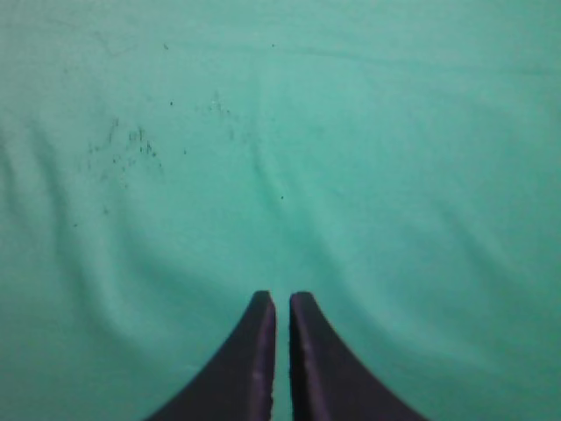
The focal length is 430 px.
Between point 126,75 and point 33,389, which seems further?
point 126,75

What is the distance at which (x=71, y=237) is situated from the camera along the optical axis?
28.8 centimetres

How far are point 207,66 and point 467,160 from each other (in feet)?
0.687

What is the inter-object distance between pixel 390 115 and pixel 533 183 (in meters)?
0.108

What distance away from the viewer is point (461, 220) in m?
0.290

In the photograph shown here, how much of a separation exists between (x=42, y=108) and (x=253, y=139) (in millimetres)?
163

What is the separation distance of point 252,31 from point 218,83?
0.190ft

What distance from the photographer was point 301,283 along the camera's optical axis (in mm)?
274

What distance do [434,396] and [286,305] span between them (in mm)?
99

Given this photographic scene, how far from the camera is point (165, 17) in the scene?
36.3cm

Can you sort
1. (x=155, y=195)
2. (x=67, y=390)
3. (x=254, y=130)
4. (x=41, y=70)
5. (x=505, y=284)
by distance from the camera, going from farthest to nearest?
(x=41, y=70) > (x=254, y=130) > (x=155, y=195) > (x=505, y=284) > (x=67, y=390)

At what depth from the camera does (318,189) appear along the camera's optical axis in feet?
0.985

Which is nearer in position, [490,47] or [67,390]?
[67,390]

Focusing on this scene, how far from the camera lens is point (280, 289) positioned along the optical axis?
27.3 cm

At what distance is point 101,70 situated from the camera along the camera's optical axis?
1.122 feet

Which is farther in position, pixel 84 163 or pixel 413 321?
pixel 84 163

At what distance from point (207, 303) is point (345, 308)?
86 mm

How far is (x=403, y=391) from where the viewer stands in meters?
0.250

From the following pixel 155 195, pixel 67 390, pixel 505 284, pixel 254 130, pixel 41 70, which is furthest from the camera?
pixel 41 70

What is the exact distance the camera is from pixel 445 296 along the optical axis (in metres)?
0.271

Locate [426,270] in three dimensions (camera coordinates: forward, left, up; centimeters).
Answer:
(27.7, -9.2, -4.8)

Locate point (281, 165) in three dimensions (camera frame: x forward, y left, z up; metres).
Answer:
(0.308, 0.000, 0.021)

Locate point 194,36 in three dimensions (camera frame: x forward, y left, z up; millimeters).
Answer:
(355, 72, 130)
